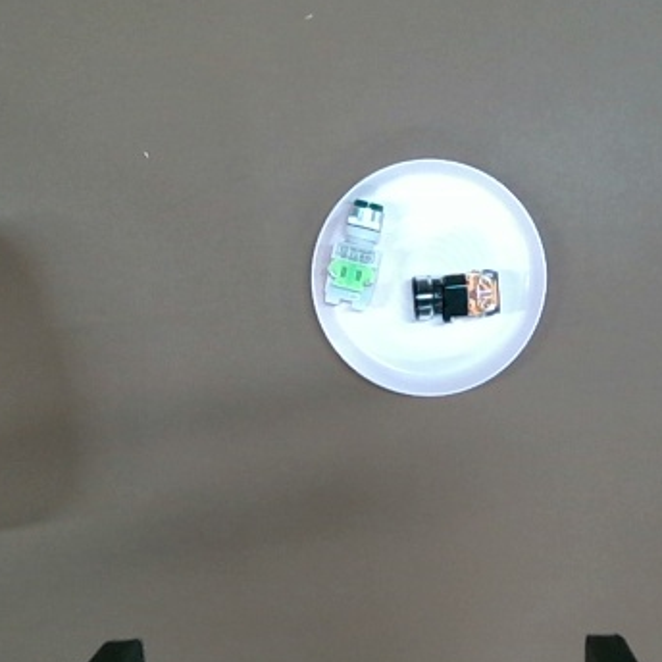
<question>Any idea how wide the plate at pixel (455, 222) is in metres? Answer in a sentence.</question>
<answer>From the image, the width of the plate at pixel (455, 222) is estimated at 0.184 metres.</answer>
